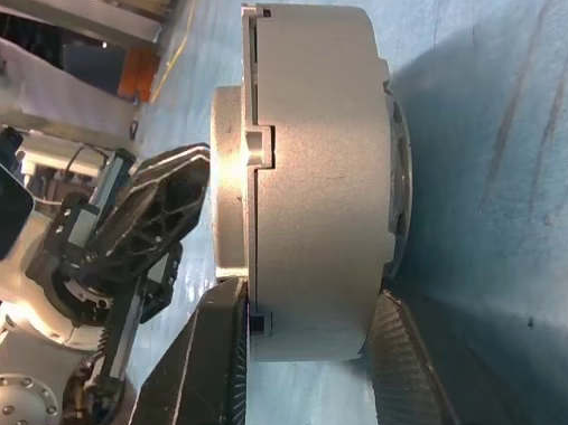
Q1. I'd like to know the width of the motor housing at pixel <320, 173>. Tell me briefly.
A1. Somewhere near 43 mm.

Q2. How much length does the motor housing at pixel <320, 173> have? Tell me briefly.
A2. I'd say 80 mm.

